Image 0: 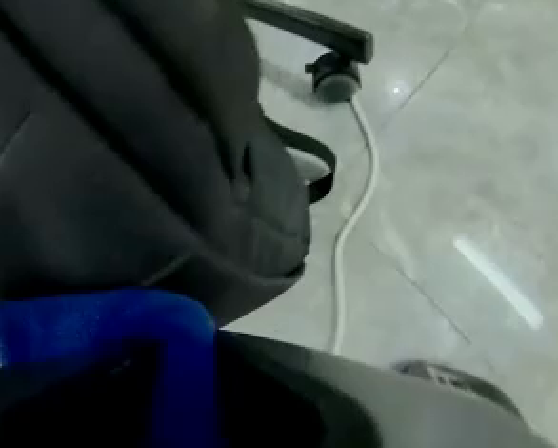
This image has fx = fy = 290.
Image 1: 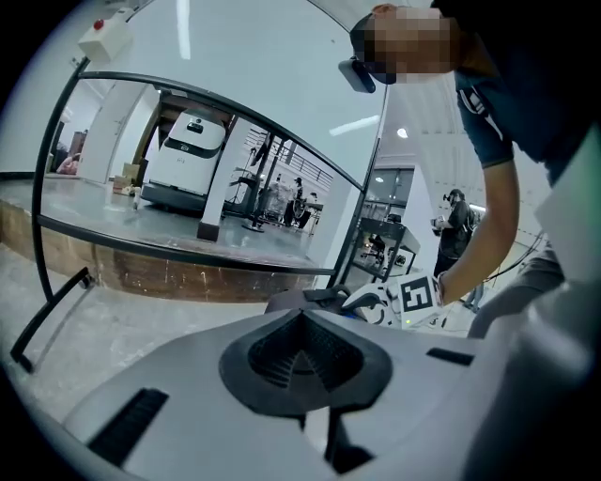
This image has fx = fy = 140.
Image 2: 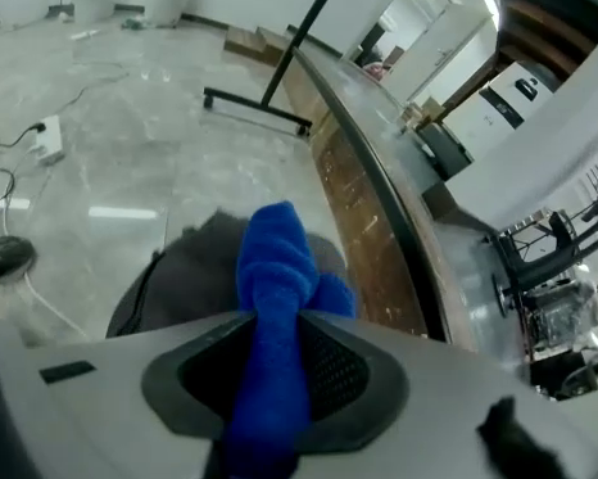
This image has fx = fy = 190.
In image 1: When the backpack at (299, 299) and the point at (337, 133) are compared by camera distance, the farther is the point at (337, 133).
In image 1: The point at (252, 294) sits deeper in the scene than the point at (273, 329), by 74.5 centimeters.
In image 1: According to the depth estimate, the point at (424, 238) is 382.3 centimeters from the camera.
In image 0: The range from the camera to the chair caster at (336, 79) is 32.0 centimeters.
